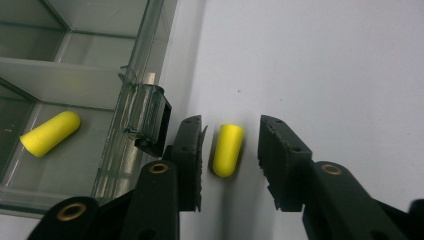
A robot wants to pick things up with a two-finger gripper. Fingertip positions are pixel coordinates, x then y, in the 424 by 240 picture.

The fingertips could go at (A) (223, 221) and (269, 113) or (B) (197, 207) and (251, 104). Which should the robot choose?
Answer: B

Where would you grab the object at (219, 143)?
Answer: [[193, 145], [259, 160]]

